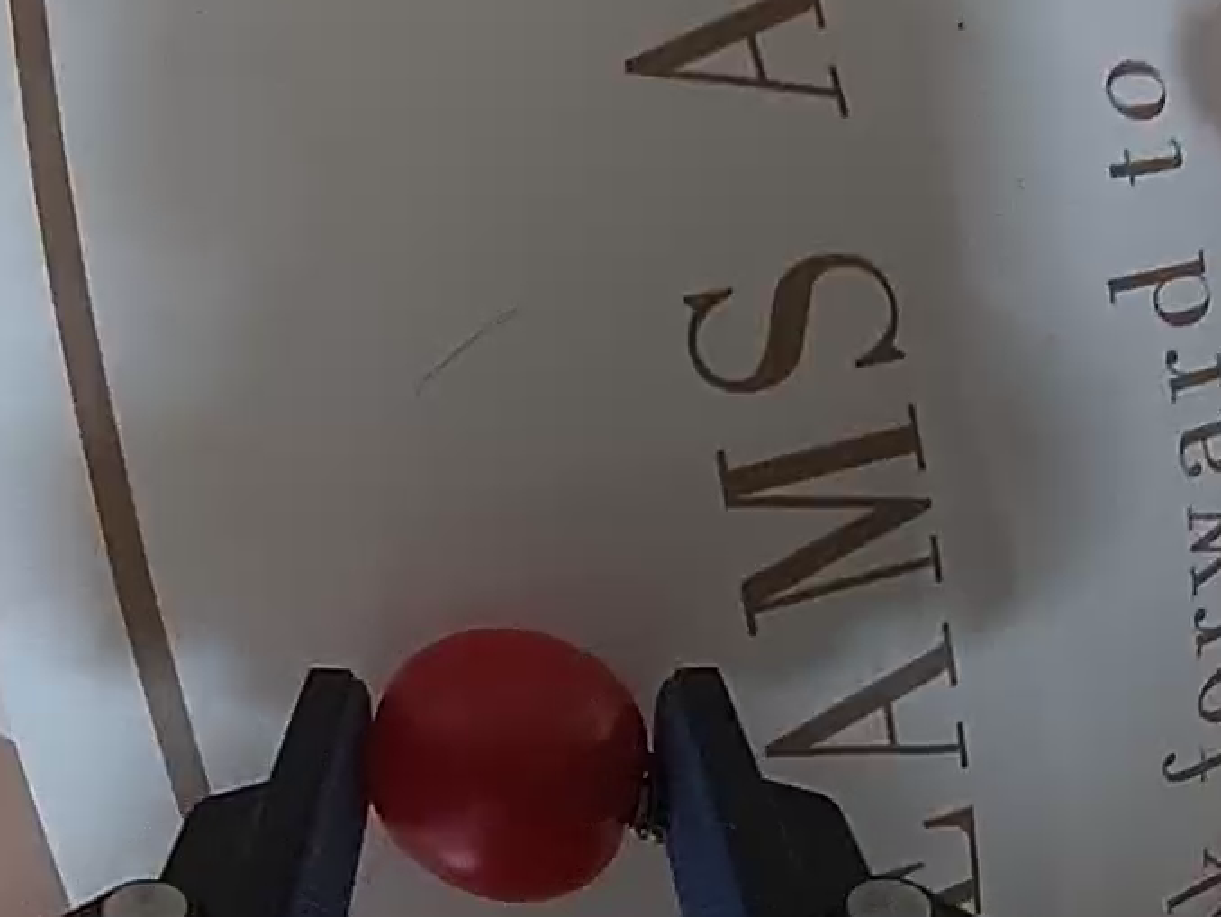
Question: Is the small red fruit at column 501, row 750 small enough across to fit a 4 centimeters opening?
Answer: yes

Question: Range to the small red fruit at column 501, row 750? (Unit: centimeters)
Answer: about 11.1 centimeters

